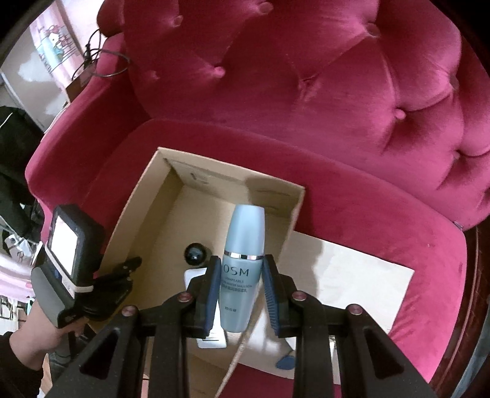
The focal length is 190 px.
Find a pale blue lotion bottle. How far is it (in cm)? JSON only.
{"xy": [243, 263], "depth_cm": 10.6}
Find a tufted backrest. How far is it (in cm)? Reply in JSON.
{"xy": [306, 67], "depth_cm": 22.0}
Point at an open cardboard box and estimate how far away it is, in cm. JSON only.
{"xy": [144, 202], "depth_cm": 24.6}
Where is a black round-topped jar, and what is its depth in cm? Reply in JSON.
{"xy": [195, 253], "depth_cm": 26.1}
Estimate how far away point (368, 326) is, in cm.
5.1
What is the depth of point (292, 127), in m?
0.335
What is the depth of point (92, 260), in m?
0.132
